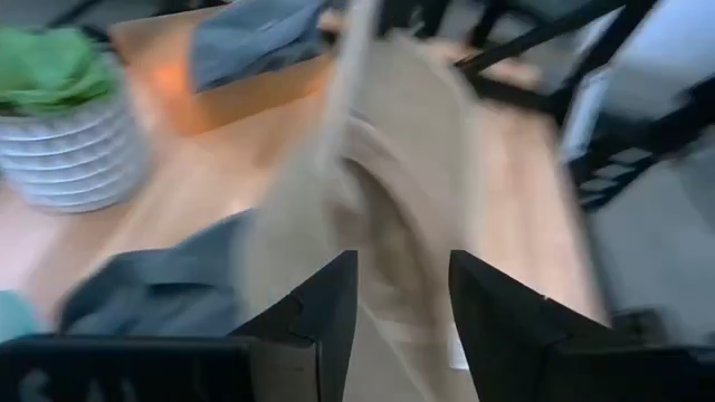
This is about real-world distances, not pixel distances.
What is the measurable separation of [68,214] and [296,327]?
444 millimetres

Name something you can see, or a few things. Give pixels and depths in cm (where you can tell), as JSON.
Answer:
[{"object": "plant", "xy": [67, 106], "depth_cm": 30.2}, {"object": "tan hat", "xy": [384, 178]}]

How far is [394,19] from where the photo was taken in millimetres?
230

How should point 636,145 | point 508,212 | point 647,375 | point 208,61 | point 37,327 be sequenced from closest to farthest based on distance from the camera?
point 647,375, point 37,327, point 208,61, point 508,212, point 636,145

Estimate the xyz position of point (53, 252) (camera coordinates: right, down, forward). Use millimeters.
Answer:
(-308, 48, 358)

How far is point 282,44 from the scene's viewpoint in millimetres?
478

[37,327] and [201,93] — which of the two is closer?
[37,327]

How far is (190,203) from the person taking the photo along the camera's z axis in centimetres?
42.4

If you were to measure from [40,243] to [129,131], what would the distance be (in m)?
0.143

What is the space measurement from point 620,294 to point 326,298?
521 mm

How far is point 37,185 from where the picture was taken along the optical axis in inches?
13.60

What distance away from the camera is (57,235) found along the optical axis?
37.0 centimetres

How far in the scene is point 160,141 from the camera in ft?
1.550

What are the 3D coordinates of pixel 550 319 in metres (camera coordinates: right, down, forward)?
(0.034, 0.021, 0.065)

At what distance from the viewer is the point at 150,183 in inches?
16.92

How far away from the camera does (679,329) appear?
384mm

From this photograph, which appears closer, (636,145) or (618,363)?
(618,363)

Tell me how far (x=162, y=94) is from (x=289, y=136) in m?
0.196
